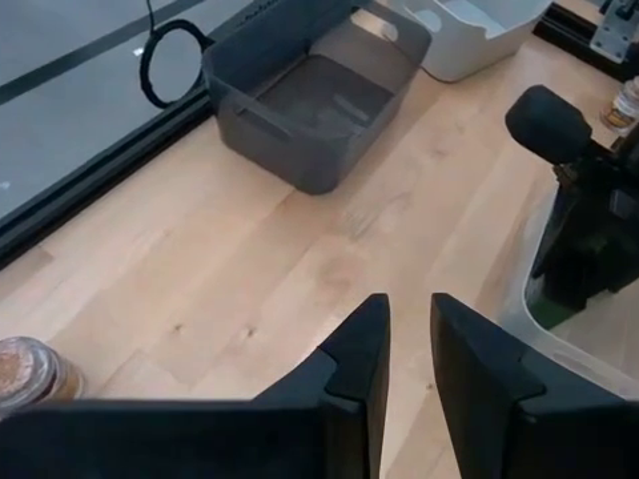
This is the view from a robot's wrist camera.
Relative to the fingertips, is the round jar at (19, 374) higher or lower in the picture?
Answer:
lower
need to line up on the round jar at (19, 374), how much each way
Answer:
19 cm left, then 8 cm down
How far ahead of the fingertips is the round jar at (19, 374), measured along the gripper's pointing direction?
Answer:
9 cm
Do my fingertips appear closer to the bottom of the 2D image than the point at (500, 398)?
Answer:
no
